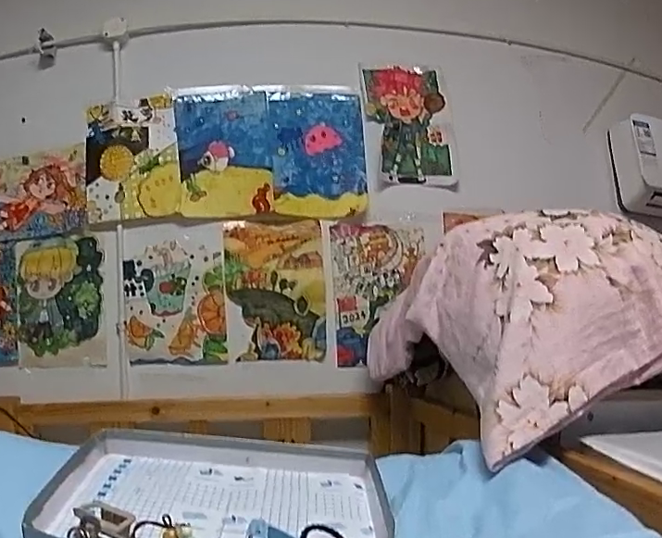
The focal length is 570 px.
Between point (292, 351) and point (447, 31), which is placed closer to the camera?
point (292, 351)

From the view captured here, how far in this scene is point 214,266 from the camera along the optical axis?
1467 mm

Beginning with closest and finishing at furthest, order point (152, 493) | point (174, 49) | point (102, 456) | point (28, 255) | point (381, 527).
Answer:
point (381, 527)
point (152, 493)
point (102, 456)
point (28, 255)
point (174, 49)

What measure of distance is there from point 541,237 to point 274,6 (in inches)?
44.91

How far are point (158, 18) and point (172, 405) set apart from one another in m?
1.125

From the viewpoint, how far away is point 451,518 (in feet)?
1.790

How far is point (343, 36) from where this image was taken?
1.601m

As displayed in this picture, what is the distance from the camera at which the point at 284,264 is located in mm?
1491

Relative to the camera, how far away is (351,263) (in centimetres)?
151.4

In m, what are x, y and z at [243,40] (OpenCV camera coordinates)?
(-0.214, -0.674, 1.563)

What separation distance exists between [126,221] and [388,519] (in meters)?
1.162

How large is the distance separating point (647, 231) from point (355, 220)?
0.817 metres

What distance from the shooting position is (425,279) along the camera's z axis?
0.951 meters

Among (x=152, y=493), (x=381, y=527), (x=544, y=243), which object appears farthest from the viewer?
(x=544, y=243)

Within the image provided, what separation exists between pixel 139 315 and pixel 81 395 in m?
0.269

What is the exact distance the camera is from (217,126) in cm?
151.7

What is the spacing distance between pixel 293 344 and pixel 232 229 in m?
0.339

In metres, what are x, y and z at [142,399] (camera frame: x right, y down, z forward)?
(-0.489, 0.334, 1.398)

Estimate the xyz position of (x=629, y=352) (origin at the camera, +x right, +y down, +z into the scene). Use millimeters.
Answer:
(427, 86, 726)

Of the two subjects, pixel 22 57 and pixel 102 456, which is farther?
pixel 22 57

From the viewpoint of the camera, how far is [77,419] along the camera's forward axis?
4.353 ft

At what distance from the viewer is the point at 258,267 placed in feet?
4.859

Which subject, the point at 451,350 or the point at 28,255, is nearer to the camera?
the point at 451,350
